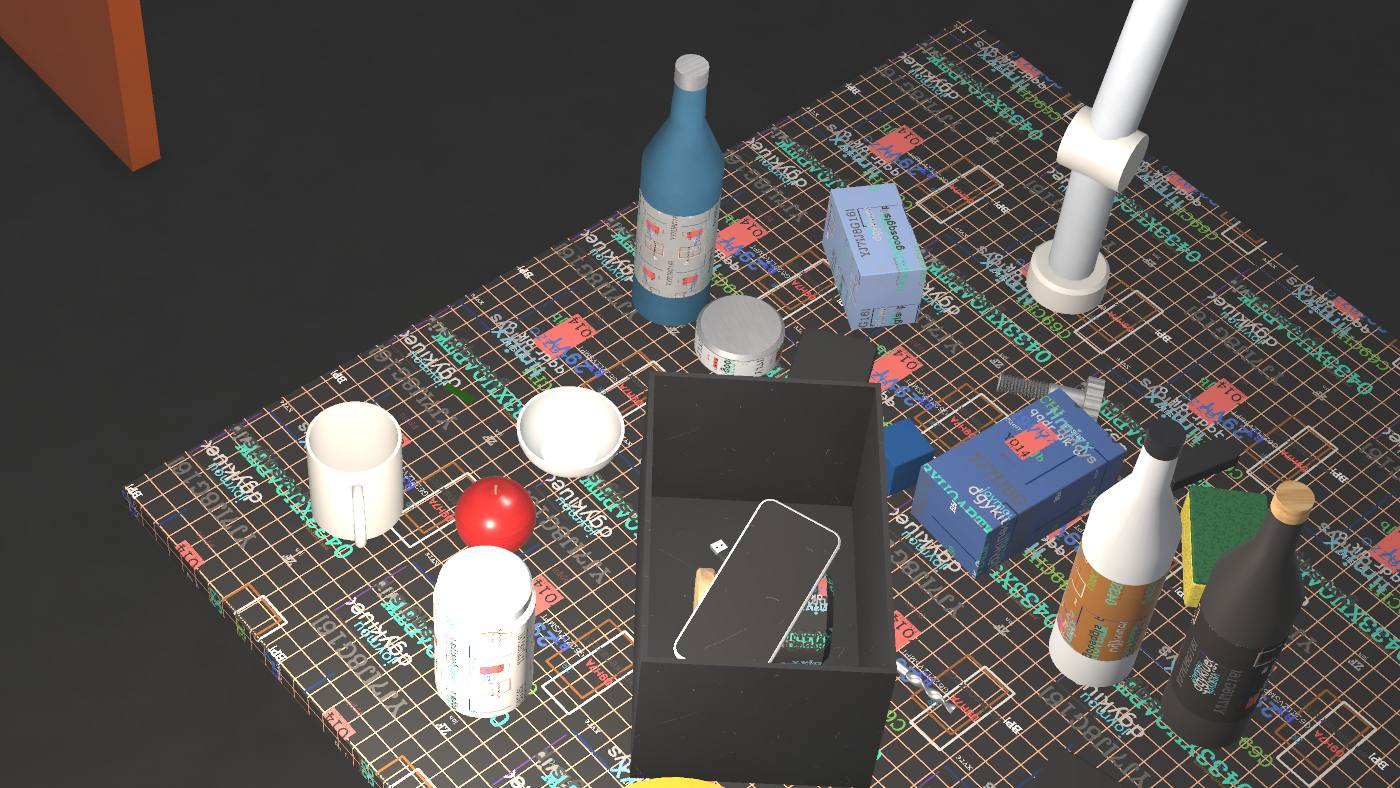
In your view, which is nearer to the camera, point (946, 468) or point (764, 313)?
point (946, 468)

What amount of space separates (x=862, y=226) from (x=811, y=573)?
0.44 m

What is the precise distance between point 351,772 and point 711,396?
0.85m

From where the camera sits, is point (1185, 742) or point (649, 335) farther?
point (649, 335)

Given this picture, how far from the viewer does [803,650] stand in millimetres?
2024

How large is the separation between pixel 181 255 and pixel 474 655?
140.0 cm

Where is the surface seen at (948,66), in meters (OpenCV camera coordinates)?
(0.269, -0.354, 2.600)

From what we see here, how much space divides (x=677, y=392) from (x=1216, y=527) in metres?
0.51

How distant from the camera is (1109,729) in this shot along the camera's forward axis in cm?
205.7

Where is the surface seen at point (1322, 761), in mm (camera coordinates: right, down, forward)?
(532, 314, 2052)

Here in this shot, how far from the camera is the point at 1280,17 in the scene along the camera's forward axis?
144.76 inches

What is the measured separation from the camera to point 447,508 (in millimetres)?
2160

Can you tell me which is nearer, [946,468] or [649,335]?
[946,468]

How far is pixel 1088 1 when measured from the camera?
366.8 centimetres

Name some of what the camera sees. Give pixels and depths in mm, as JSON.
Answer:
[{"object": "bottle", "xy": [679, 206], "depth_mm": 2200}]

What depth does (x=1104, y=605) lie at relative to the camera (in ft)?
6.56

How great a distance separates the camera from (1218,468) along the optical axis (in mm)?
2246

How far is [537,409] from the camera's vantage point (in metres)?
2.21
